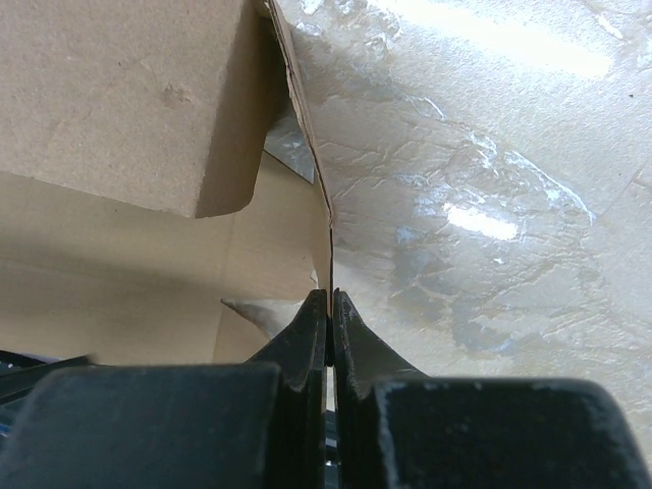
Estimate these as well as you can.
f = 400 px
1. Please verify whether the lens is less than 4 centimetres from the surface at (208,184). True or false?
False.
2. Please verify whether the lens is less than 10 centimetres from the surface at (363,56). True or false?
False.
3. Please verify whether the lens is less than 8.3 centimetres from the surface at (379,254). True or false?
False.
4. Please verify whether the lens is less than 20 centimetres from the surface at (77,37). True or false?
True.
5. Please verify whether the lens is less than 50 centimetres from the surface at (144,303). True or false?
True.
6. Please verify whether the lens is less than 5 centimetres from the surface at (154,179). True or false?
False.
